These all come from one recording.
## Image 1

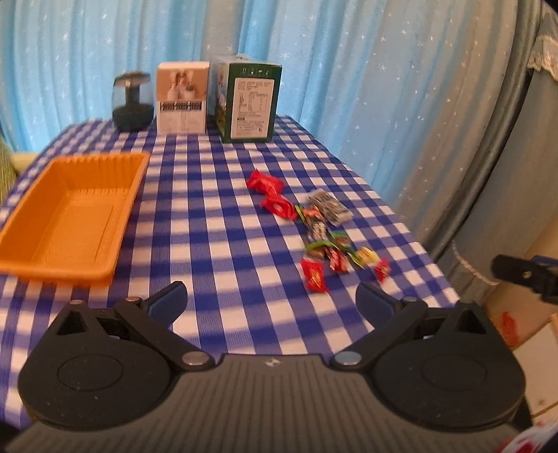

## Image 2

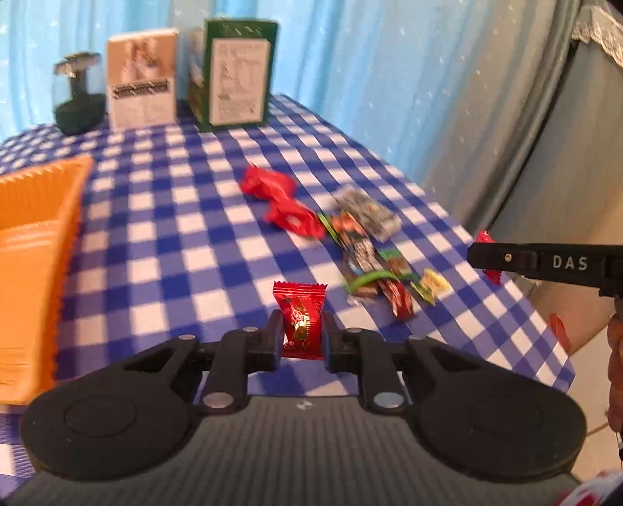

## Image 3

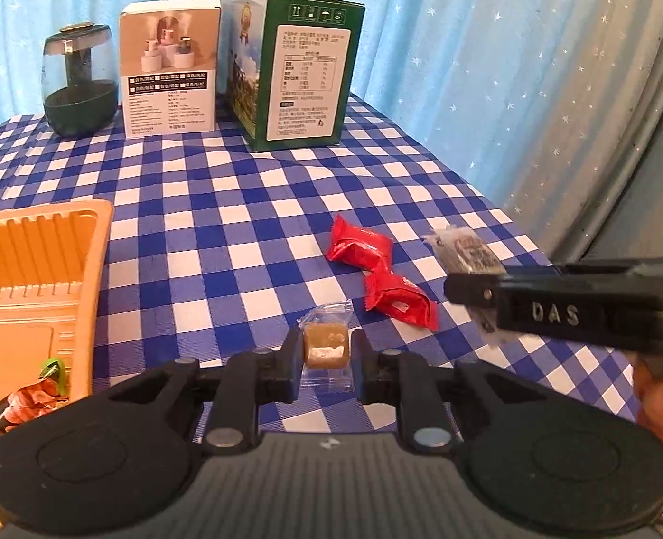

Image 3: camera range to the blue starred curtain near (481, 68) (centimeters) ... 69
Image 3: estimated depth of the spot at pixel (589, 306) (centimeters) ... 10
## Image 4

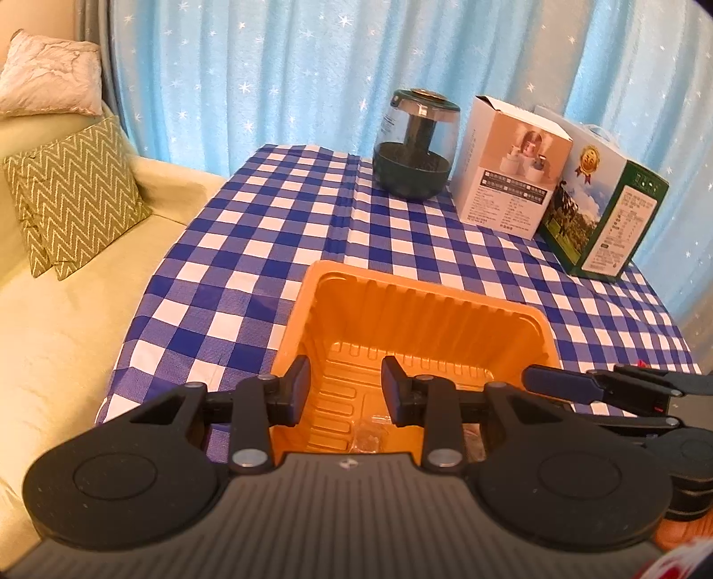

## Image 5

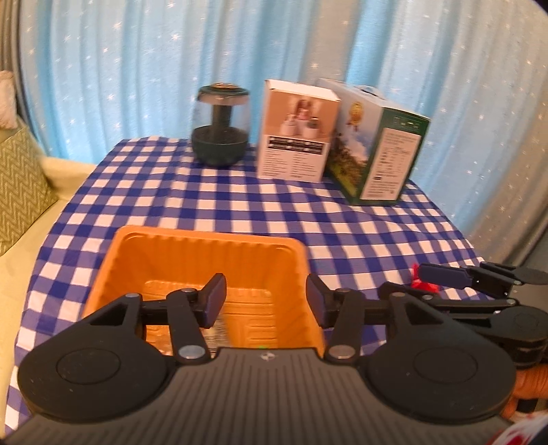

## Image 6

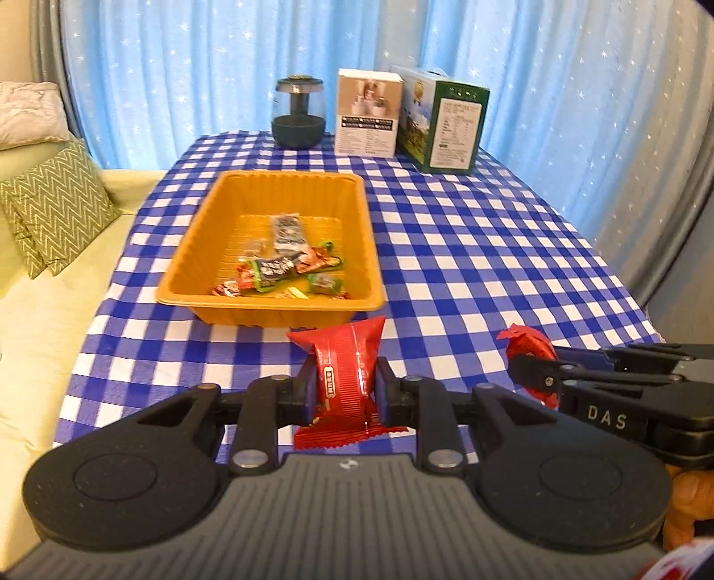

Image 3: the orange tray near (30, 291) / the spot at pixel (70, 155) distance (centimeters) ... 24
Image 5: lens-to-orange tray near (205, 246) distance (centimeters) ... 27
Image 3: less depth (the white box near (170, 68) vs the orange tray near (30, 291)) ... orange tray
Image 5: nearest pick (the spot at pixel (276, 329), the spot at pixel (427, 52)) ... spot at pixel (276, 329)
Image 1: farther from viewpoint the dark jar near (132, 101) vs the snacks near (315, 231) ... dark jar
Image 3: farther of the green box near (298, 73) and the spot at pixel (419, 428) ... green box near (298, 73)
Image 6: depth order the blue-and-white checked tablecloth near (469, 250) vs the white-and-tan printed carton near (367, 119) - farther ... white-and-tan printed carton
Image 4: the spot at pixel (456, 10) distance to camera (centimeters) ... 49
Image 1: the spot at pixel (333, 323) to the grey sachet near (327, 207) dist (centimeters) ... 21
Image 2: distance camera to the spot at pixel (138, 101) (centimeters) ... 42
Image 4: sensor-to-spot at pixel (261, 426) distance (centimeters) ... 7
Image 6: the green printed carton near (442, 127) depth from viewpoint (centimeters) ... 59
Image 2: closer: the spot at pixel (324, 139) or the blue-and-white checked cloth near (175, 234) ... blue-and-white checked cloth near (175, 234)
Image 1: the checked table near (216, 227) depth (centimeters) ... 39
